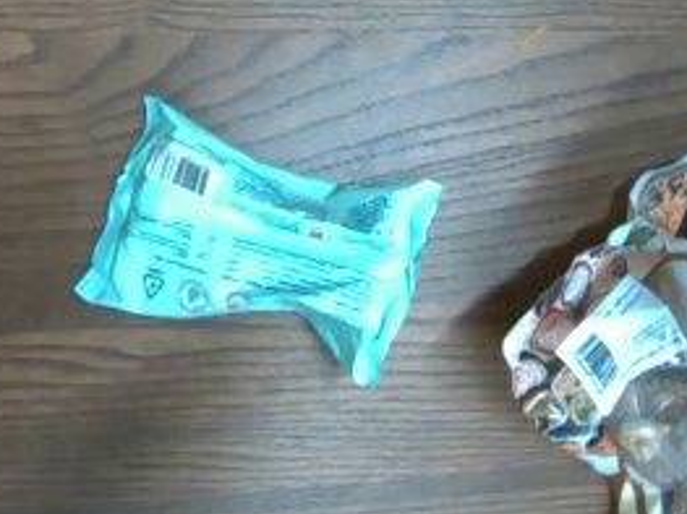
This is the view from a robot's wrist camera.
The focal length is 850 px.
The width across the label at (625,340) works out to 0.030 m.
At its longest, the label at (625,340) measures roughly 0.044 m.
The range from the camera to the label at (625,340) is 0.318 m.
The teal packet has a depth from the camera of 0.327 m.
